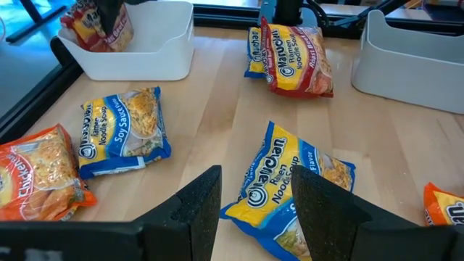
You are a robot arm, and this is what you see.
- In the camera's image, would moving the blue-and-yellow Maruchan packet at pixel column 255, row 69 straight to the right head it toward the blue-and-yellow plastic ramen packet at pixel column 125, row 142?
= no
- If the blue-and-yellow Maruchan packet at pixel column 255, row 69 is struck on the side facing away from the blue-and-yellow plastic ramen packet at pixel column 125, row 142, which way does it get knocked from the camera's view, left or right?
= left
